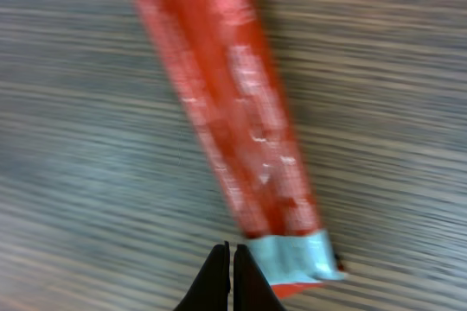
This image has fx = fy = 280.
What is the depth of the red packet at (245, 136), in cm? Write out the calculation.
Actual size ≈ 2.8 cm
Endpoints: (208, 154), (288, 117)
Apparent size = √((288 − 208)² + (154 − 117)²) = 88 px
Distance = focal length × actual size ÷ apparent size = 280 × 2.8 ÷ 88 = 8.9 cm
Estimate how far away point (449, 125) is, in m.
0.074
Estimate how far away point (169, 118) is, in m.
0.094
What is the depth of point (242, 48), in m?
0.074
